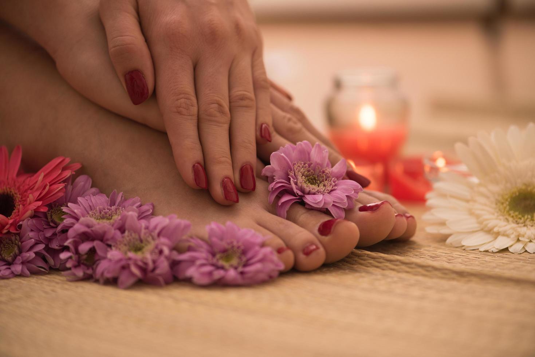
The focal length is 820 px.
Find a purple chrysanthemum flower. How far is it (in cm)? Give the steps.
Position in the image: (228, 257)
Edges: (178, 259), (276, 257)
Span in the image = √((276 − 178)² + (259 − 257)²) = 98 px
Actual span ≈ 5.6 cm
Distance from the camera = focal length × actual span ÷ span in the image = 820 × 5.6 ÷ 98 = 46.9 cm
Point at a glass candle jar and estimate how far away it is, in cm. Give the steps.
Position in the image: (367, 114)
Edges: (362, 68), (373, 161)
Span in the image = √((373 − 362)² + (161 − 68)²) = 94 px
Actual span ≈ 9.5 cm
Distance from the camera = focal length × actual span ÷ span in the image = 820 × 9.5 ÷ 94 = 82.9 cm
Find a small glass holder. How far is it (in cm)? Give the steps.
Position in the image: (442, 165)
Edges: (424, 165), (467, 168)
Span in the image = √((467 − 424)² + (168 − 165)²) = 43 px
Actual span ≈ 3.6 cm
Distance from the camera = focal length × actual span ÷ span in the image = 820 × 3.6 ÷ 43 = 68.7 cm
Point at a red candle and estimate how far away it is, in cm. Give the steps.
Position in the image: (369, 138)
Edges: (331, 138), (406, 137)
Span in the image = √((406 − 331)² + (138 − 137)²) = 75 px
Actual span ≈ 7.5 cm
Distance from the camera = focal length × actual span ÷ span in the image = 820 × 7.5 ÷ 75 = 82.0 cm
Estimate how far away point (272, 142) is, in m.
0.56
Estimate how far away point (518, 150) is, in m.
0.53
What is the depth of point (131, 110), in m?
0.54
